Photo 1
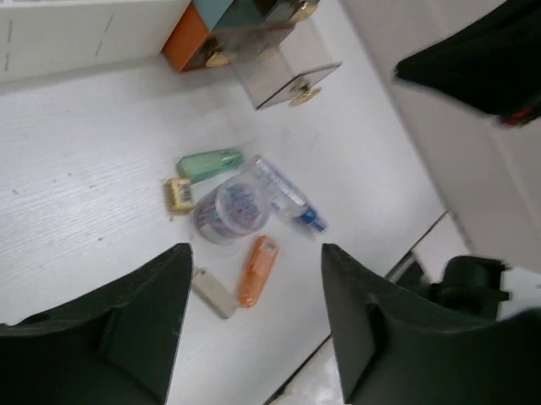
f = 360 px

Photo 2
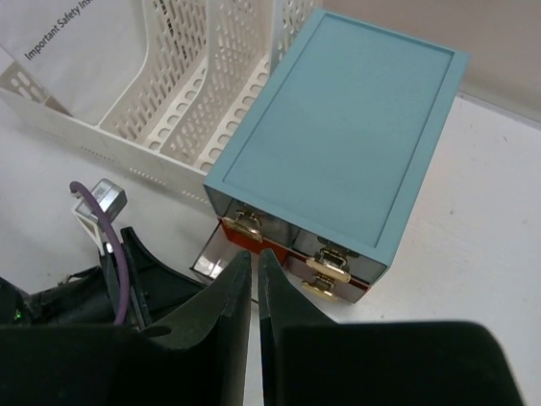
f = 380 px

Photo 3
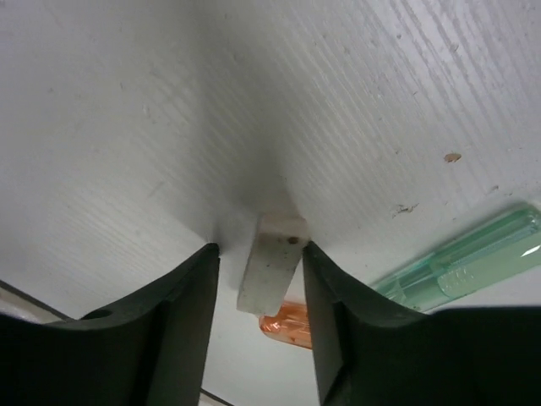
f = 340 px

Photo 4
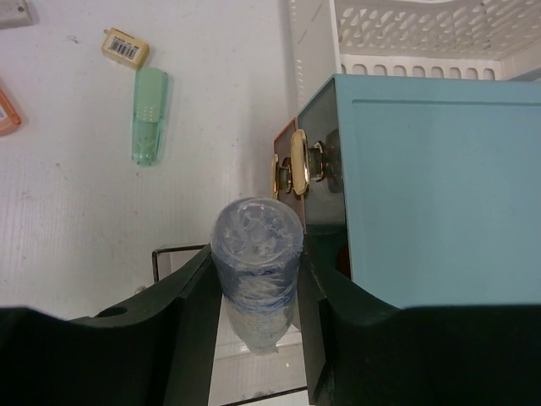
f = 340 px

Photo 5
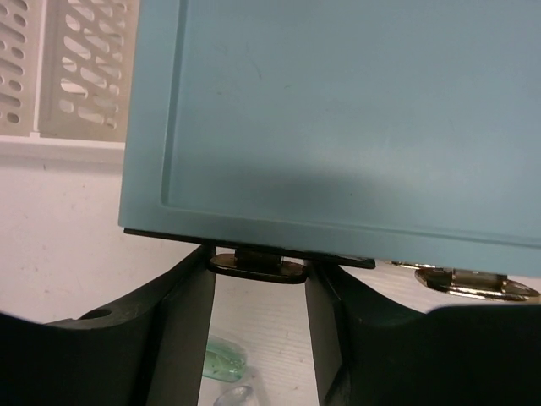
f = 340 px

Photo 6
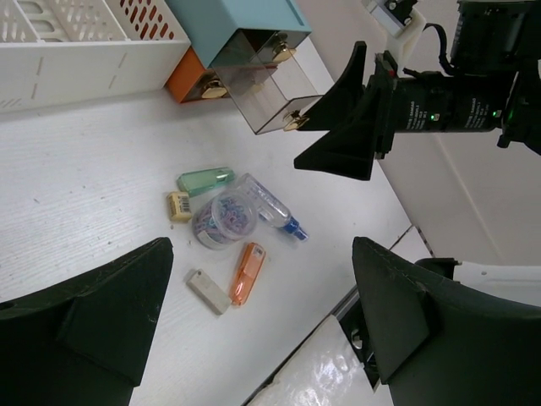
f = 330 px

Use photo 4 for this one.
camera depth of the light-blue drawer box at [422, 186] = 19 cm
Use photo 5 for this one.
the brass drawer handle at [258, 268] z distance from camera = 12 cm
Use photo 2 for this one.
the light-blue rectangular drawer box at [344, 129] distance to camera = 33 cm
